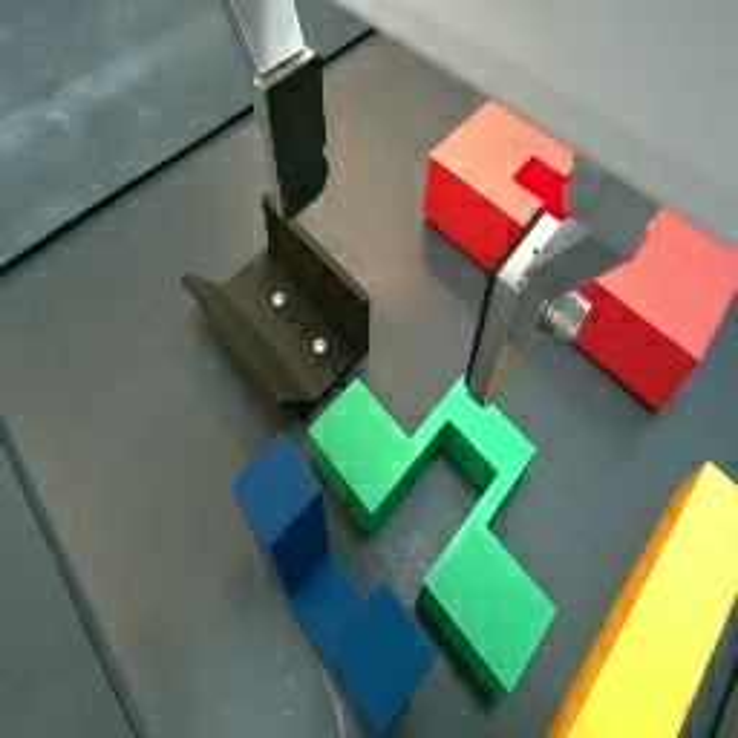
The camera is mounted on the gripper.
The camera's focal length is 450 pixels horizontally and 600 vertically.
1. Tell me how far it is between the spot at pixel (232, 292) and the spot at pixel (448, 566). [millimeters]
Measured in 3D, the distance from the spot at pixel (232, 292) to the spot at pixel (448, 566) is 238 millimeters.
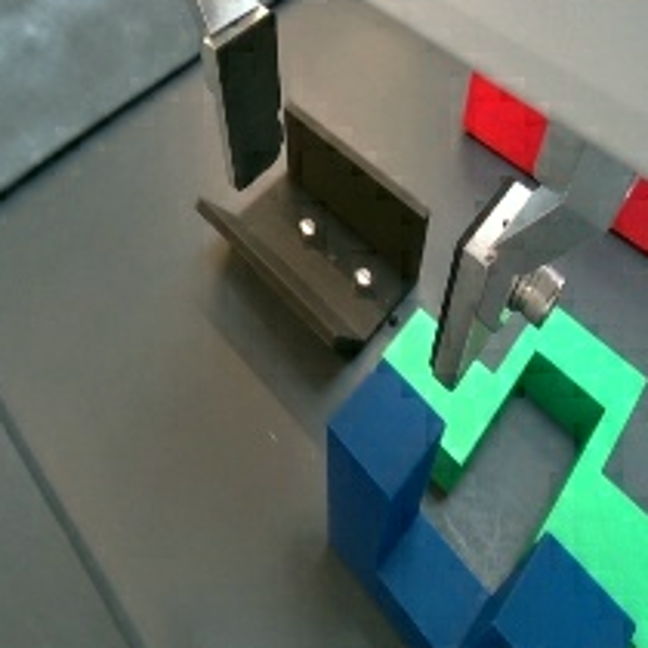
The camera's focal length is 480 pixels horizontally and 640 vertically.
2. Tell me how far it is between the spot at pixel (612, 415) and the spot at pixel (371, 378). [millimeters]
Measured in 3D, the distance from the spot at pixel (612, 415) to the spot at pixel (371, 378) is 151 millimeters.
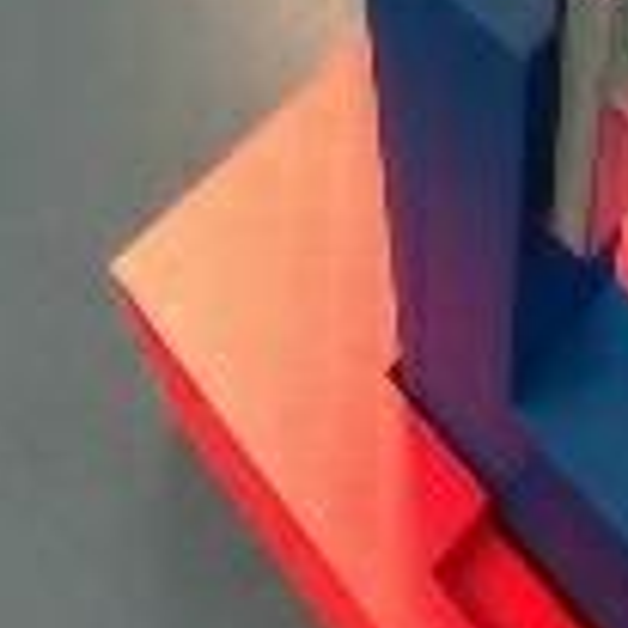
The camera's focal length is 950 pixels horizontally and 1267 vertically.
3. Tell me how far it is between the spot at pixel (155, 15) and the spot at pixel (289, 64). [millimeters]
Measured in 3D, the distance from the spot at pixel (155, 15) to the spot at pixel (289, 64) is 54 millimeters.
